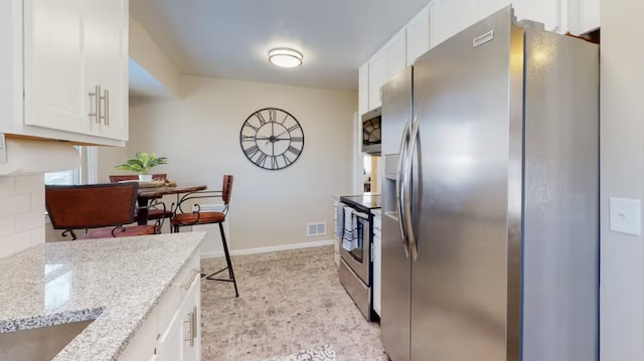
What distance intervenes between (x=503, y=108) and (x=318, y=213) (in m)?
3.49

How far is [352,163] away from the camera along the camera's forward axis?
438 centimetres

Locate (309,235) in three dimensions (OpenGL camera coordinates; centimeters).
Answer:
(-20, -86, -422)

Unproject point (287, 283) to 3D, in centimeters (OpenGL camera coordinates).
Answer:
(-38, -112, -294)

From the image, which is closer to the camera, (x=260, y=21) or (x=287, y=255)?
(x=260, y=21)

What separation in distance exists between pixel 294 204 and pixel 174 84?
2229 mm

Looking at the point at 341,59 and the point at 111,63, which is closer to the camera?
the point at 111,63

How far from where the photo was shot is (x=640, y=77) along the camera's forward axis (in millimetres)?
966

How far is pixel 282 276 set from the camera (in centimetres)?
313

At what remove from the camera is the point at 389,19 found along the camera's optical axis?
2.23m

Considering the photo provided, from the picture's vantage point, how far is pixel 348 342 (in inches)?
77.2

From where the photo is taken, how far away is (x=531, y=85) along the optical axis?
36.3 inches

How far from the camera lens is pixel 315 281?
2.99 meters

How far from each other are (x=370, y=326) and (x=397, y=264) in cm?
92

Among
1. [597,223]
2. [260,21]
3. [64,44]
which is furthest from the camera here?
[260,21]

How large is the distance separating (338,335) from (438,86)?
1.83 metres

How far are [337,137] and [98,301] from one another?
3.84 meters

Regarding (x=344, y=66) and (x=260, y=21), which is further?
(x=344, y=66)

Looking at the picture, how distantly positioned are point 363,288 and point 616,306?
152 centimetres

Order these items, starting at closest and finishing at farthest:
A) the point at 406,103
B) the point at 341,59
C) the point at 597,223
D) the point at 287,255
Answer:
the point at 597,223 → the point at 406,103 → the point at 341,59 → the point at 287,255

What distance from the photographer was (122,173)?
134 inches

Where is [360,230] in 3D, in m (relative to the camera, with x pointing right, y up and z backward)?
(0.33, -0.43, -2.32)

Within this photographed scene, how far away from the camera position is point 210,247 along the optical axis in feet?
12.3
